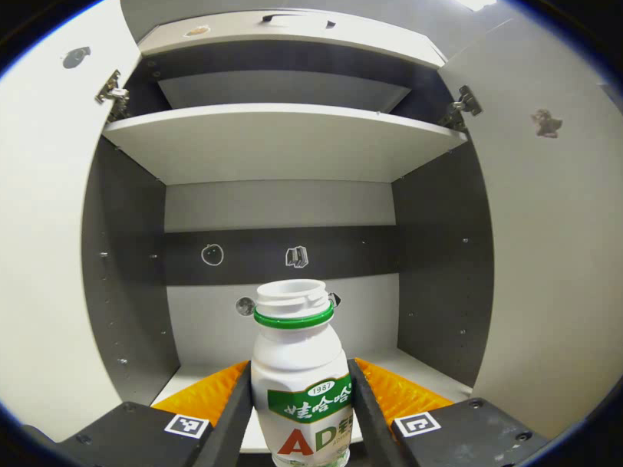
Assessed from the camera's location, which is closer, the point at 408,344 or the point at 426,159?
the point at 426,159

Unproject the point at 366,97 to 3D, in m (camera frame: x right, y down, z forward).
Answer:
(0.114, -0.314, 0.420)

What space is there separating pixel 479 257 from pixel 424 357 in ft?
0.844

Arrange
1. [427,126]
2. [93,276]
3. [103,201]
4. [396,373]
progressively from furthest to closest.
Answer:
[396,373] → [427,126] → [103,201] → [93,276]

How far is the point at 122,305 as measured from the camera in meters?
0.235

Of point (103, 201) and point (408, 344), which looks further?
point (408, 344)

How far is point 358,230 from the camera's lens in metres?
0.507

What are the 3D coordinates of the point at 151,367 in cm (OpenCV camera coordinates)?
(-24.9, 23.6, 26.8)

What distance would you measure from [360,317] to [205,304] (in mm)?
316

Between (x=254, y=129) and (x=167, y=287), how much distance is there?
14.17 inches

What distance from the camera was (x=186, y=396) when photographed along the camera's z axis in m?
0.083

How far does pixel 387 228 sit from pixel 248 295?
335 mm

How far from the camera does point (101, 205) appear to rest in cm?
20.5

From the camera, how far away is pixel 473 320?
282 mm

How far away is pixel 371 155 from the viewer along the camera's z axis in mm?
380

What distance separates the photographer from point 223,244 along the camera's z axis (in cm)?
44.1

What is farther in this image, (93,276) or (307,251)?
(307,251)

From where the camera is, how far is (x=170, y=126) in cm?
23.2

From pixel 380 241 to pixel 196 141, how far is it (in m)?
0.415

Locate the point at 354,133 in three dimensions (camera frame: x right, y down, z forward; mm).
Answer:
(60, -154, 305)

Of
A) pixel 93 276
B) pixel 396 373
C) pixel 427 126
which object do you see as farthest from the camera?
pixel 396 373

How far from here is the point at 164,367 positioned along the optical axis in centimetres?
31.6

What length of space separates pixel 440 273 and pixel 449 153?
22.7 cm
